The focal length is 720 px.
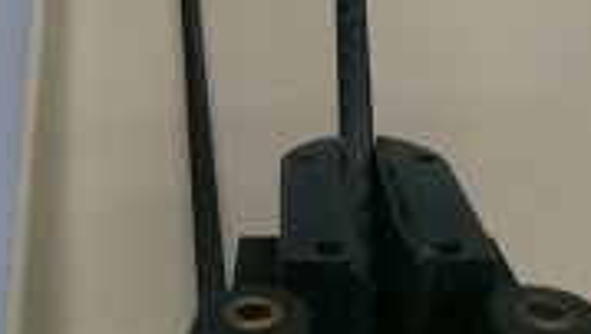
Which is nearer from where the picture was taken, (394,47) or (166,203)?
(166,203)

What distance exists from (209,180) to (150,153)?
1.5 centimetres

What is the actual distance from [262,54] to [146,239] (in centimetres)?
5.9

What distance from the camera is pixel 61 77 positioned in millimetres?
161

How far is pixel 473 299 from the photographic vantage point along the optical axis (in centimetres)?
7.6

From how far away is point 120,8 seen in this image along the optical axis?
182mm

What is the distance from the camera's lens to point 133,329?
12.7cm

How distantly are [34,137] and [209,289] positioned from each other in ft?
0.15

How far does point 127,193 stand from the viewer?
0.478 feet

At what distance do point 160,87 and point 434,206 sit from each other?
0.10 m

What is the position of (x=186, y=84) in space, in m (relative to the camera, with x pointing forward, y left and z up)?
(0.166, 0.025, 0.019)

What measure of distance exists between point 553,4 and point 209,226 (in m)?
0.12

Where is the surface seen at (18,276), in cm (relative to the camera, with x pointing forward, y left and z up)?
(12.0, 4.7, -1.8)

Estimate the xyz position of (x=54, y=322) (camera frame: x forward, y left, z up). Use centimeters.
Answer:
(12.4, 4.2, -2.7)

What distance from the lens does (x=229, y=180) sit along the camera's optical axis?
151 mm

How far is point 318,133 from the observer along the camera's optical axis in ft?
0.53

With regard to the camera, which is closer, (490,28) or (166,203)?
(166,203)

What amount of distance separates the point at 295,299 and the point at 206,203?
0.07m

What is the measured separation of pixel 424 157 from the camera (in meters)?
0.10

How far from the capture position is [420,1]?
196mm
